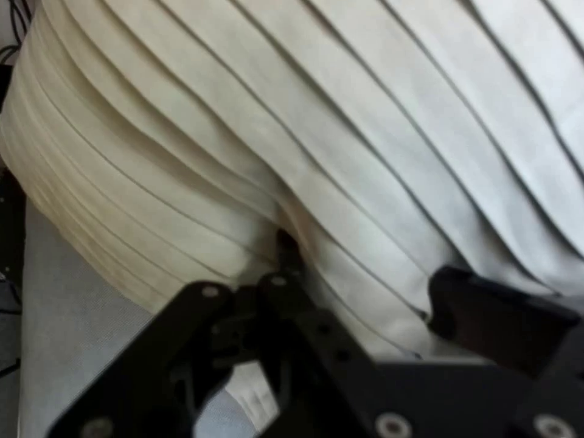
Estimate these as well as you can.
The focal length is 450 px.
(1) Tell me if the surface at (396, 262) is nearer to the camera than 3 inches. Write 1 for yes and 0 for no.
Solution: 0
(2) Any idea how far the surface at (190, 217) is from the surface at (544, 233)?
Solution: about 4.4 inches
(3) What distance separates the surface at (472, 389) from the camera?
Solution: about 3.5 inches
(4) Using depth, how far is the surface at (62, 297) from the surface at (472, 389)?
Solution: about 12.9 inches
